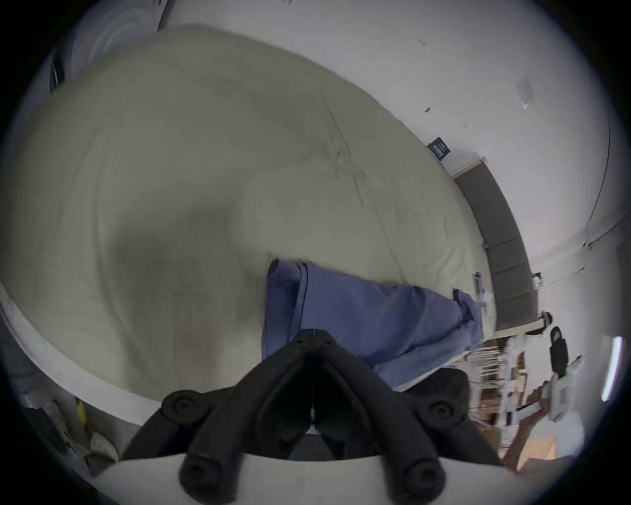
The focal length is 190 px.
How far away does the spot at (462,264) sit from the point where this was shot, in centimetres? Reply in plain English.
Looking through the camera, the spot at (462,264) is about 50.8 cm away.
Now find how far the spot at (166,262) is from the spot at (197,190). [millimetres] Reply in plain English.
Taking depth into account, the spot at (197,190) and the spot at (166,262) are 71 mm apart.
